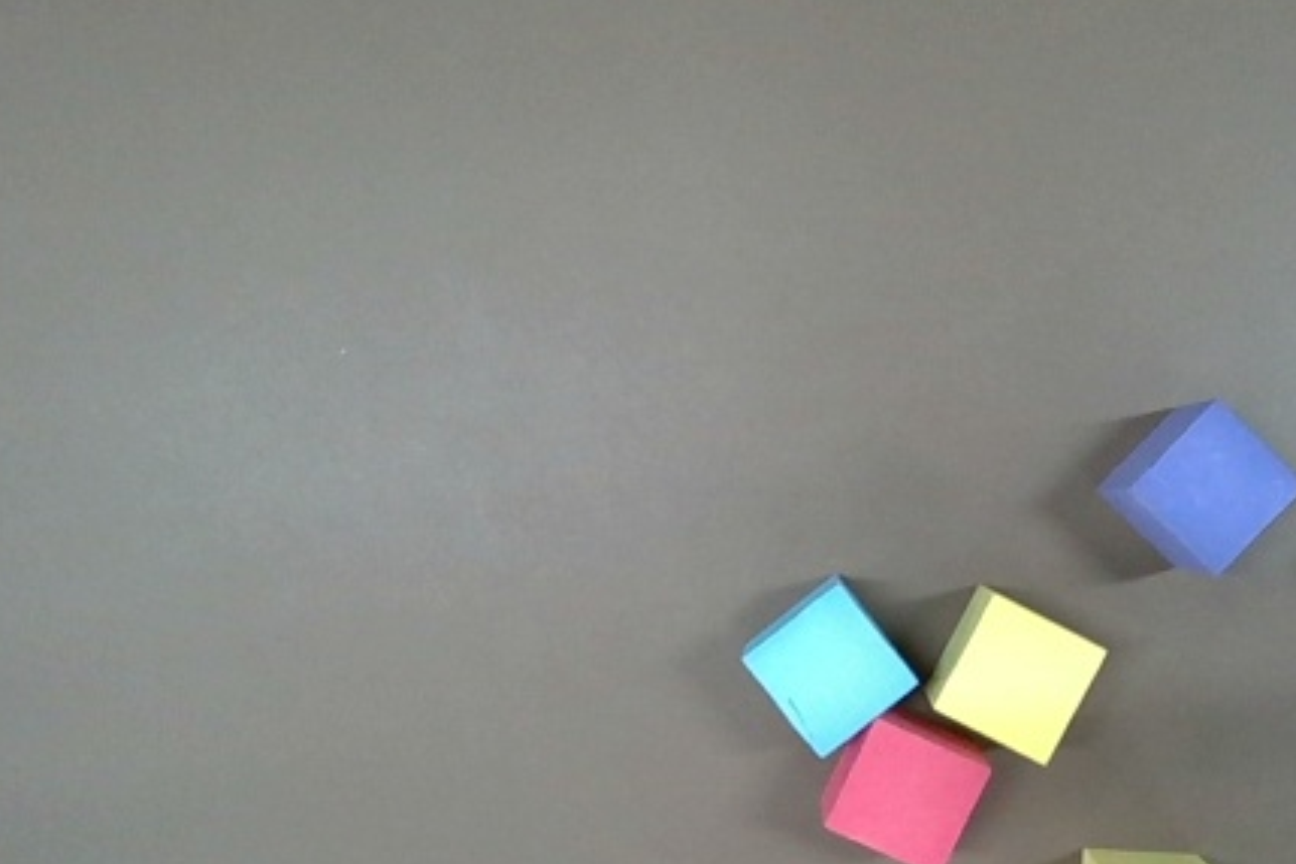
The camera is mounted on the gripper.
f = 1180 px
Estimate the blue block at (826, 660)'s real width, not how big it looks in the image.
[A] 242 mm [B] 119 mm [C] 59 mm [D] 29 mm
[C] 59 mm
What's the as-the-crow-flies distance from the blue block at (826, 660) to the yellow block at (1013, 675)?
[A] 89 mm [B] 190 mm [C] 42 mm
[A] 89 mm
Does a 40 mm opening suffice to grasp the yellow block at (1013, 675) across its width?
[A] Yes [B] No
[B] No
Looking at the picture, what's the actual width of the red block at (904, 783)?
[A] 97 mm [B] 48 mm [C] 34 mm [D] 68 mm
[D] 68 mm
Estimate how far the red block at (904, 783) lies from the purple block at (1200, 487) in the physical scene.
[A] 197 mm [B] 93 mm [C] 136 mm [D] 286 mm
[A] 197 mm
